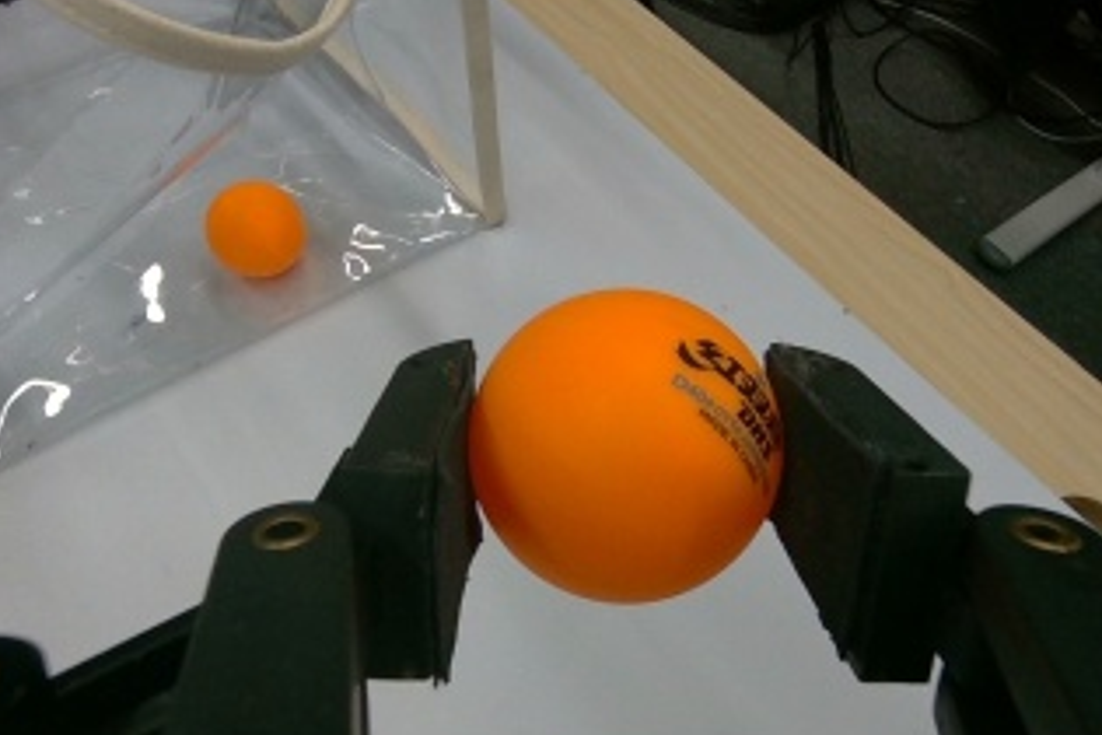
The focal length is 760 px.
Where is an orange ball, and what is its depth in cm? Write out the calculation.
Position in the image: (253, 218)
Edge pixels: (208, 231), (306, 231)
Size in the image = 306 - 208 = 98 px
Physical size: about 3.8 cm
Depth = focal length * physical size / size in the image = 760 * 3.8 / 98 = 29.5 cm
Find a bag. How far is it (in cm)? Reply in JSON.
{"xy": [43, 127], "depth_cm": 36.2}
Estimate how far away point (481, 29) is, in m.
0.284
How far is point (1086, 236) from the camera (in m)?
1.338
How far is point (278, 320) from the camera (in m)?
0.320
